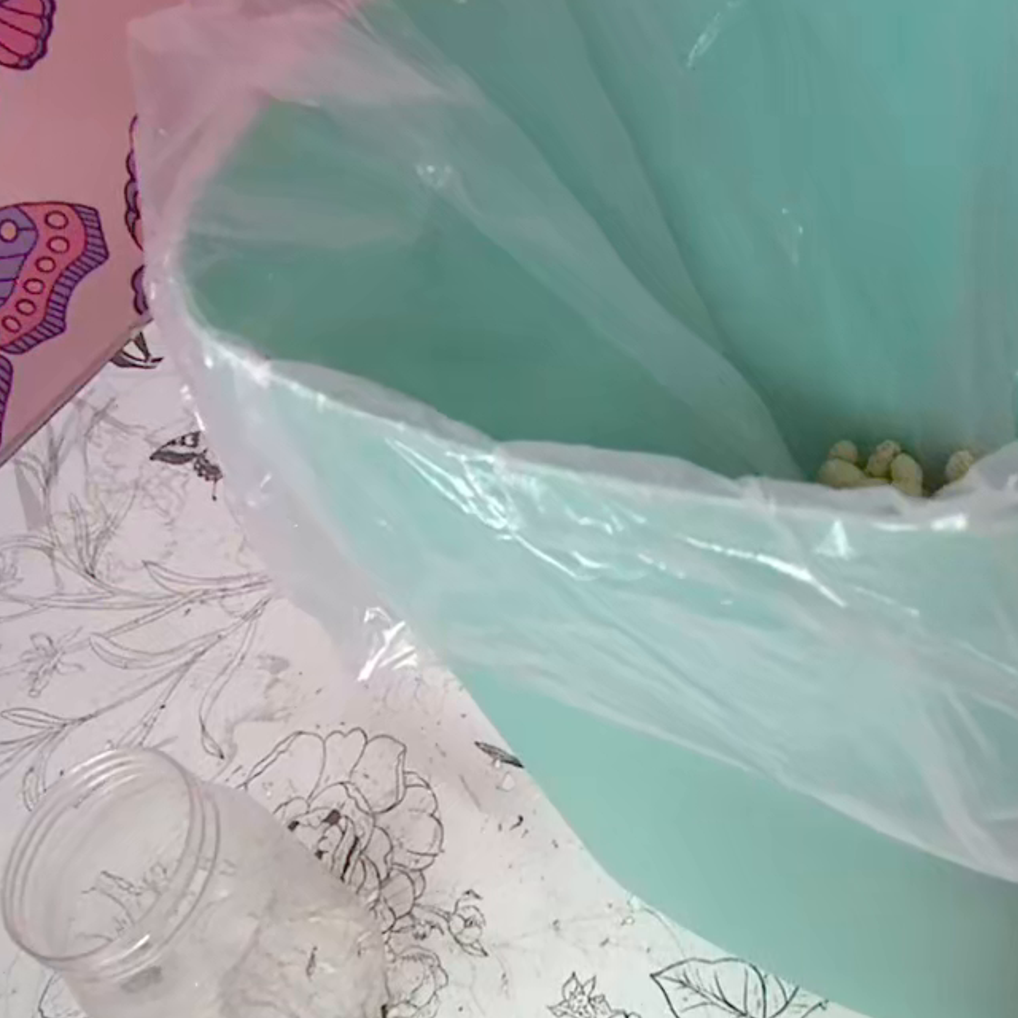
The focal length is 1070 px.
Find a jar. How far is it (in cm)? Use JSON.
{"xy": [202, 939], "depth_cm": 30.4}
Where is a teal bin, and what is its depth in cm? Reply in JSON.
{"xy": [827, 104], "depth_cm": 31.5}
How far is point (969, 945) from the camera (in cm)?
27.0
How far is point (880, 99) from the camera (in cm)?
30.9
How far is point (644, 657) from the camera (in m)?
0.176
